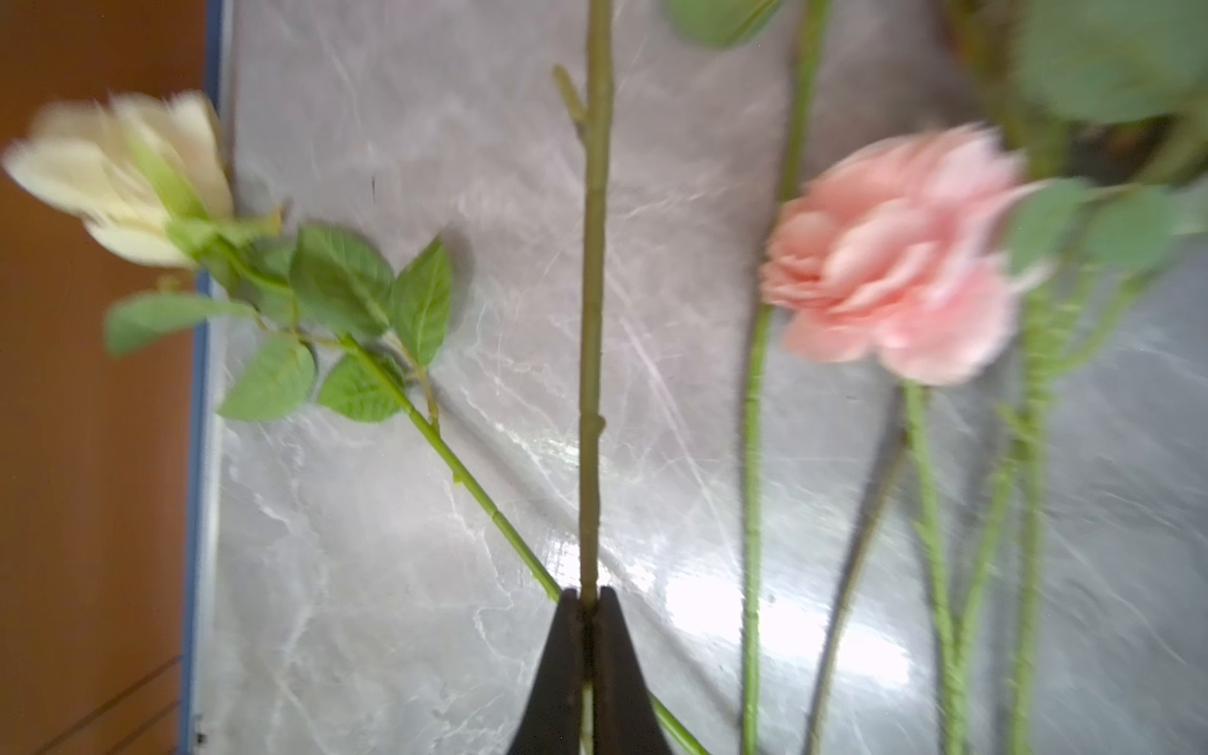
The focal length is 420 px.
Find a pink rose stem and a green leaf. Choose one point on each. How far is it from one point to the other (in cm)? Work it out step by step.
Pink rose stem: pixel (803, 85), depth ≈ 15.2 cm
Green leaf: pixel (274, 384), depth ≈ 21.0 cm
Offset in the image plane ≈ 25.4 cm
Depth offset = 21.0 - 15.2 = 5.8 cm
Total distance = √(offset in the image plane² + depth offset²) = √(25.4² + 5.8²) = 26.1 cm
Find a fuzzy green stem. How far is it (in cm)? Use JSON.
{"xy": [916, 404], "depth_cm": 15.2}
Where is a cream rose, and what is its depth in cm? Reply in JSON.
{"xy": [178, 127], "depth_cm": 19.7}
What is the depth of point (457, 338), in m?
0.192
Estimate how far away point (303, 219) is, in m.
0.200
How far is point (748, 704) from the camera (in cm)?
18.2
